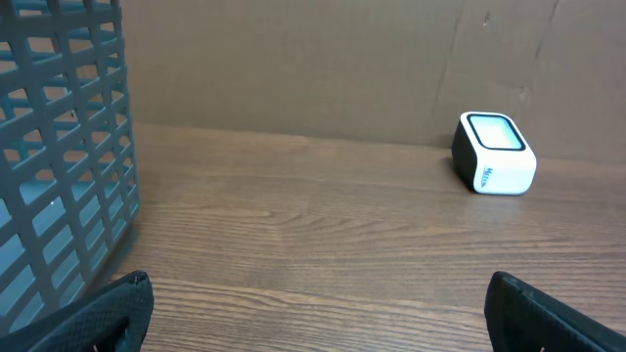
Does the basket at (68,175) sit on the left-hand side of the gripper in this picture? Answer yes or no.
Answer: yes
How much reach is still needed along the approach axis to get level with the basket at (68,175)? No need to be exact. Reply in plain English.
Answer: About 11 centimetres.
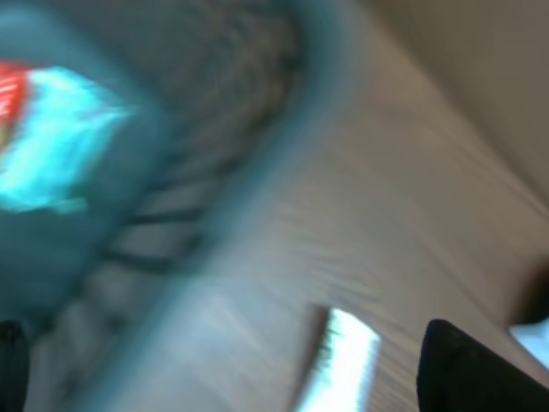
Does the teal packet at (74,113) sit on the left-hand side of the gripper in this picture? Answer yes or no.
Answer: yes
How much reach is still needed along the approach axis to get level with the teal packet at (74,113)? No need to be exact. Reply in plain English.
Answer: About 36 centimetres.
